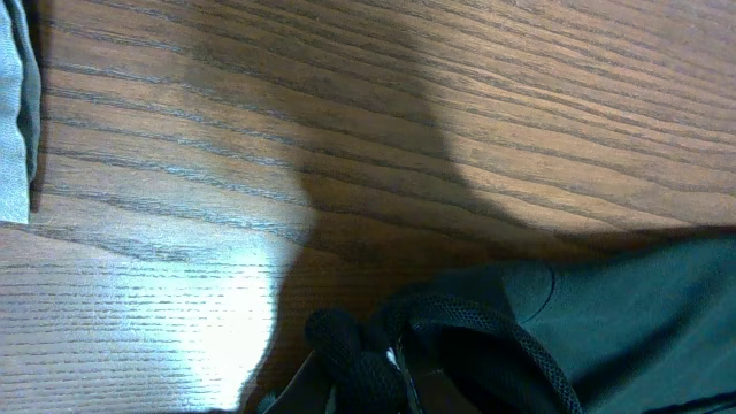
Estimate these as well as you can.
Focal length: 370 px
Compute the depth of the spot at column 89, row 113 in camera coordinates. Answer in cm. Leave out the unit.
13.2

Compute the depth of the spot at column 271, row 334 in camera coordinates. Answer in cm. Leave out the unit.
17.6

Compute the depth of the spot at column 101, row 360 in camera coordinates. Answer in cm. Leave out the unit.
15.6

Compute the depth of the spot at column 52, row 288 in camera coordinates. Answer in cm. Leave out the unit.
14.3

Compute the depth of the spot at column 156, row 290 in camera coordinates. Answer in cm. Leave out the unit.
15.5

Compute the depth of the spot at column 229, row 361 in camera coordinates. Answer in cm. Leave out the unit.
17.3

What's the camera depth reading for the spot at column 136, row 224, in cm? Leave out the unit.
14.6

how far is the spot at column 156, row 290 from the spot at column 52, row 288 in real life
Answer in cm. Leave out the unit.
3.6

